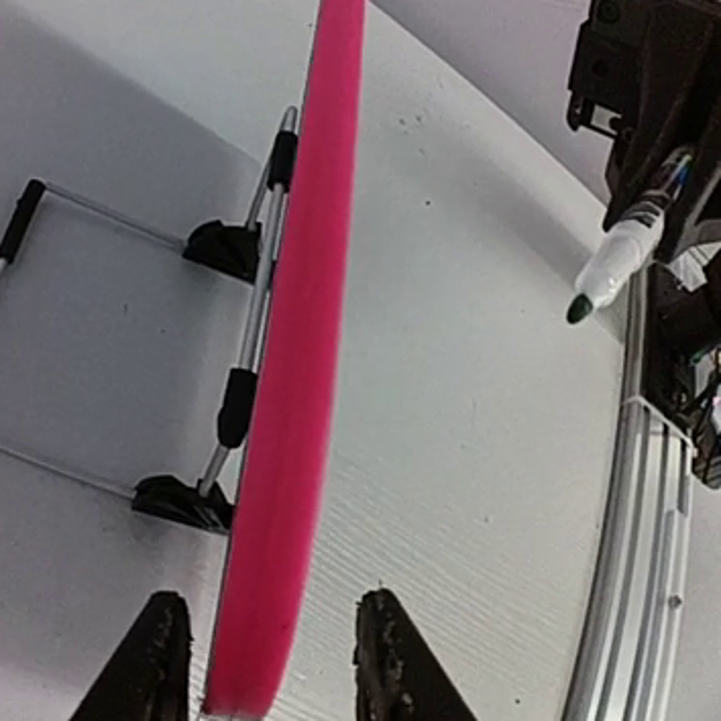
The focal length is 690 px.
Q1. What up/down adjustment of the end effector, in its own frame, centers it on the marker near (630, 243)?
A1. You'd move 3.2 cm up.

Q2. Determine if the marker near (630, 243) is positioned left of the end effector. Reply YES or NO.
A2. NO

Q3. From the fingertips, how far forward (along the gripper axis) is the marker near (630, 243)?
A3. The marker near (630, 243) is 6.4 cm ahead.

